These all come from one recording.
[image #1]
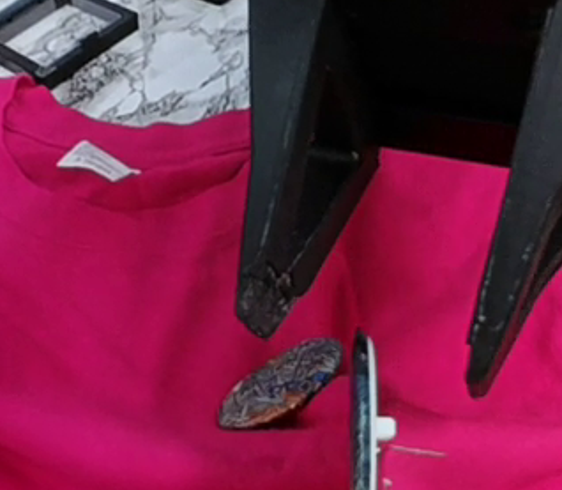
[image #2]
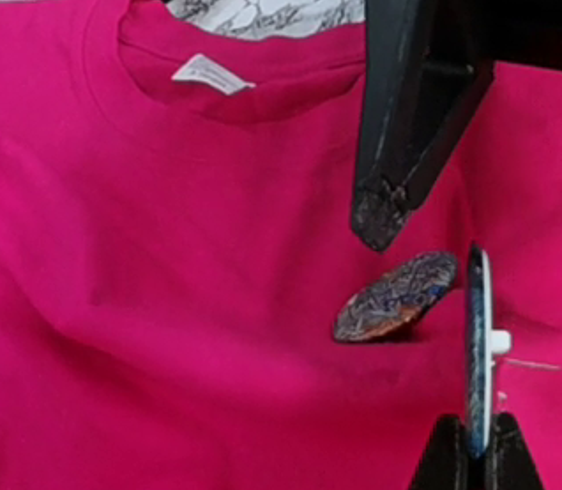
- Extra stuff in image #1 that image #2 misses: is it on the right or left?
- right
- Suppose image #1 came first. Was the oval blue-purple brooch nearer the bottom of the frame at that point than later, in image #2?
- yes
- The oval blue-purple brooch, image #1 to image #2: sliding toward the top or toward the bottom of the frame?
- toward the top
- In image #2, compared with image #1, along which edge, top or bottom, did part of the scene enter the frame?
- bottom
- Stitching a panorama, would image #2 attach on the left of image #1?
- yes
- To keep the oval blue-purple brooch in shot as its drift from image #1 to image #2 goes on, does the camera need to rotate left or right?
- right
